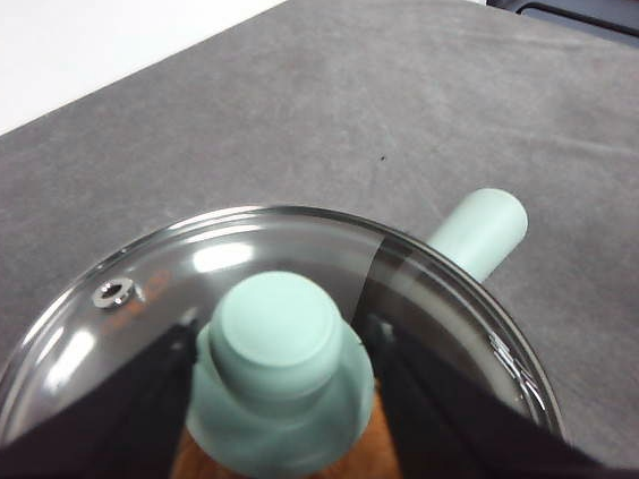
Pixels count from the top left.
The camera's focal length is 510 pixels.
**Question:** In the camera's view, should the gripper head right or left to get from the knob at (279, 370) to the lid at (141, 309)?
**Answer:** left

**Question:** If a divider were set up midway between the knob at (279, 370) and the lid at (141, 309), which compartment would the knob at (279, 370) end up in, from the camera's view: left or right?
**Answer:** right

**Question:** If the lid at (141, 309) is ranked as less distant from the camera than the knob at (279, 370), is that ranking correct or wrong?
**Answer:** wrong

